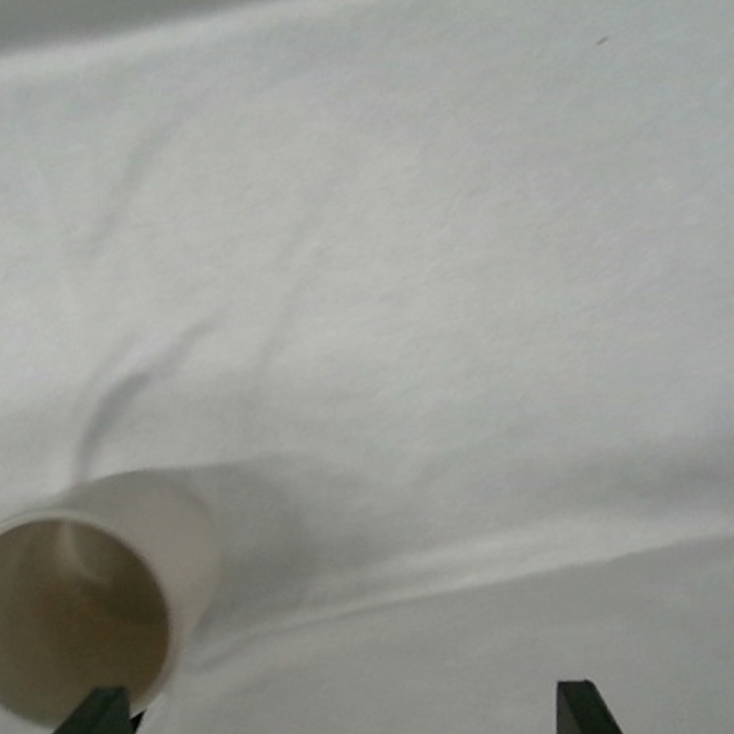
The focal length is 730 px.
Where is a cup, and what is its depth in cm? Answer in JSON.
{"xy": [81, 596], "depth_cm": 36.0}
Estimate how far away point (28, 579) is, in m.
0.33
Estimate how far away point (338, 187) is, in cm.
34.5
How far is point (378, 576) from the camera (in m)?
0.38
